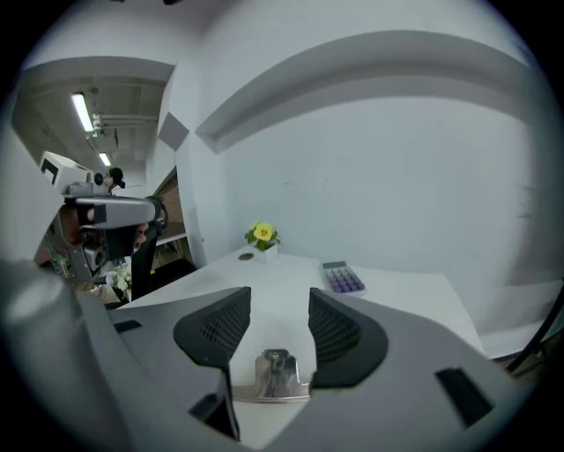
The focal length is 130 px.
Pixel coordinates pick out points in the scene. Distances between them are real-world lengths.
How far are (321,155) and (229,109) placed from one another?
0.574m

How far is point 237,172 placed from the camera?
76.9 cm

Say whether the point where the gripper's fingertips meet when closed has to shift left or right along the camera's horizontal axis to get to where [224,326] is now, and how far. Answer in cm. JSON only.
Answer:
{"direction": "left", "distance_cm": 2.9}

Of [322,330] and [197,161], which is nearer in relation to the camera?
[322,330]

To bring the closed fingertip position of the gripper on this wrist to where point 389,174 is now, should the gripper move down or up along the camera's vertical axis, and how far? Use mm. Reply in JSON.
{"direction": "up", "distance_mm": 225}

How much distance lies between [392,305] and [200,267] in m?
1.251

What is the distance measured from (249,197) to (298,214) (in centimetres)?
32.1

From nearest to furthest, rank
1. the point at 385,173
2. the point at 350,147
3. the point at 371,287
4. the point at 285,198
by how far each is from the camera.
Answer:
1. the point at 371,287
2. the point at 385,173
3. the point at 350,147
4. the point at 285,198

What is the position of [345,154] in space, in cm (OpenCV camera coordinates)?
(23.6, -26.1, 43.5)

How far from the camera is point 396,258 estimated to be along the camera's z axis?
1.341 ft

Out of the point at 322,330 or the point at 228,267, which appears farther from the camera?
the point at 228,267

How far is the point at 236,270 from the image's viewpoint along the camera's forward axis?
1.474 ft

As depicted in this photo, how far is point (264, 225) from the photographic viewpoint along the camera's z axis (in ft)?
1.398

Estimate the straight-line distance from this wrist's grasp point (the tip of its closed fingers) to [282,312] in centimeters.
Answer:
21.9

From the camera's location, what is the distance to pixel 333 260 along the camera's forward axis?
0.554m

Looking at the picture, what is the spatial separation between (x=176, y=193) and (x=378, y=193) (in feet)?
7.513

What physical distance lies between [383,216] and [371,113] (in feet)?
1.249

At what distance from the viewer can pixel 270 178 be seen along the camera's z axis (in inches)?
25.35

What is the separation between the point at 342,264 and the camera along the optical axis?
0.382m

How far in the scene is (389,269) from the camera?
0.430m

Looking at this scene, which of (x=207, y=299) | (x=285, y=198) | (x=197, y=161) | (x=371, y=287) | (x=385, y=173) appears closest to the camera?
(x=207, y=299)

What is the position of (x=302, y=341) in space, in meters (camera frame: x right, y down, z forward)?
(0.037, 0.214, 0.195)

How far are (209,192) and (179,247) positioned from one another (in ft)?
5.369

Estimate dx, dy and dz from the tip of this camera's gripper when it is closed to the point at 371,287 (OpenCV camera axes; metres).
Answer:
(0.247, 0.117, 0.193)

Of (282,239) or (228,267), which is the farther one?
(282,239)

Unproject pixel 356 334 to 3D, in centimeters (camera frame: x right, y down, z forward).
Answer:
(3.9, 5.8, 5.3)

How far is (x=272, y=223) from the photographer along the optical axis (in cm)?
69.8
